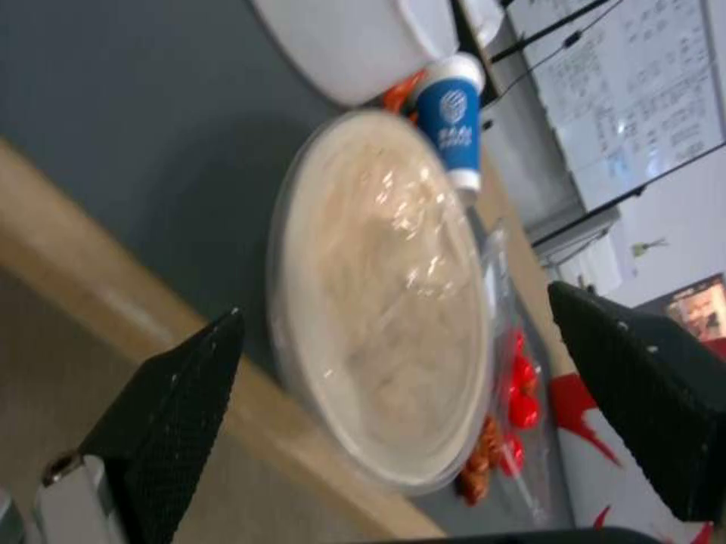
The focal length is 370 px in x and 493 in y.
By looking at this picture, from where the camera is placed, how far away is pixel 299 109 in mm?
269

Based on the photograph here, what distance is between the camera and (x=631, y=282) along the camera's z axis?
3.08 meters

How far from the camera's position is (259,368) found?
0.18m

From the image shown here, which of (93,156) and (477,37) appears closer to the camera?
(93,156)

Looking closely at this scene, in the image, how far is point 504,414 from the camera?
39.3 centimetres

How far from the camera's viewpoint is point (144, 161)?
16.4 cm

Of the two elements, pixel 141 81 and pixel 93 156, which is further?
pixel 141 81

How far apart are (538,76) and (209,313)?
2717mm

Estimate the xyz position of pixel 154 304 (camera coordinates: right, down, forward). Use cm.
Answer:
(-8.6, 0.9, 15.2)

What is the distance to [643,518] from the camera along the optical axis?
504 mm

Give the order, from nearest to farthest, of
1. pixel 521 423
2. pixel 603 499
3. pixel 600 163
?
pixel 521 423 < pixel 603 499 < pixel 600 163

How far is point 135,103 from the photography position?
0.17 meters

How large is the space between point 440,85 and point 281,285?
1.118ft

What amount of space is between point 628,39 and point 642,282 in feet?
5.40

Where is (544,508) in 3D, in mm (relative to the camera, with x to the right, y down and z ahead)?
(238, 228, 475)

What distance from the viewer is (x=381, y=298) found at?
223 mm

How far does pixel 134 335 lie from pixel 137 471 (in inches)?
3.65
